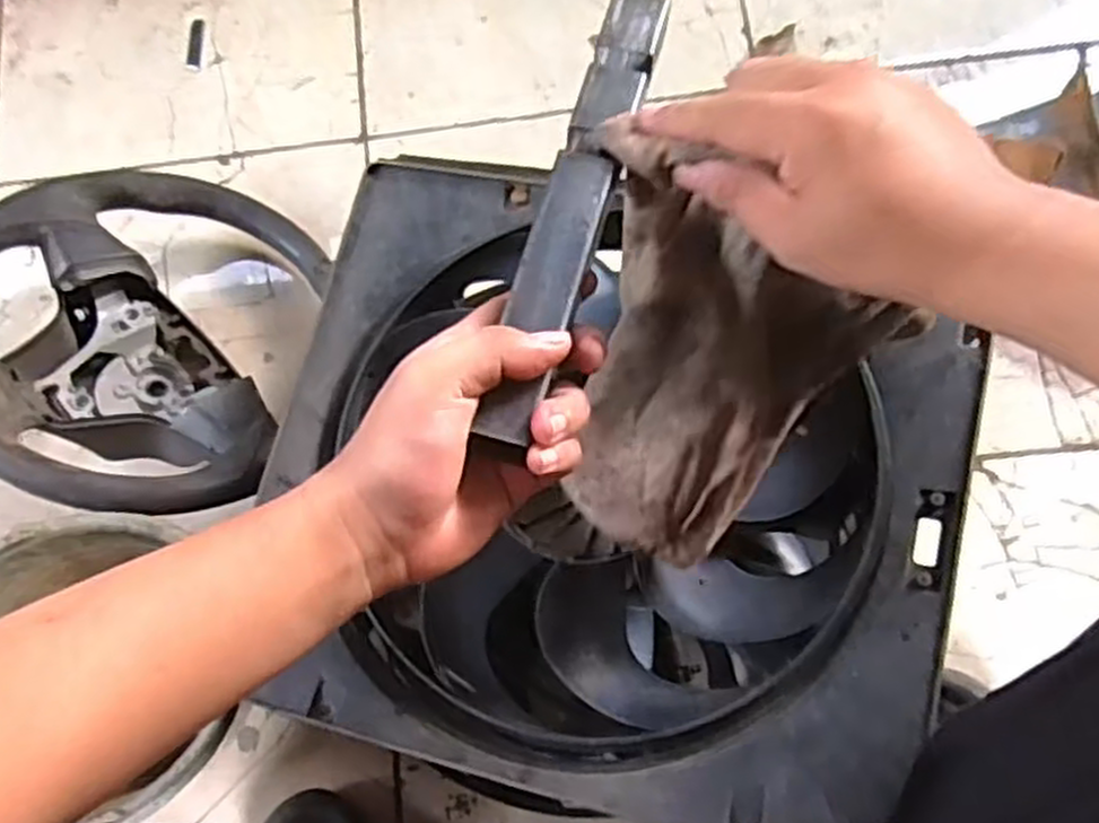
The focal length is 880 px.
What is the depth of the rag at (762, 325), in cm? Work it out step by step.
Endpoints: (607, 121), (913, 336)
Actual size ≈ 19.9 cm
Size in the image = √((913 - 607)² + (336 - 121)²) = 374 px
Depth = focal length × actual size / size in the image = 880 × 19.9 / 374 = 46.8 cm
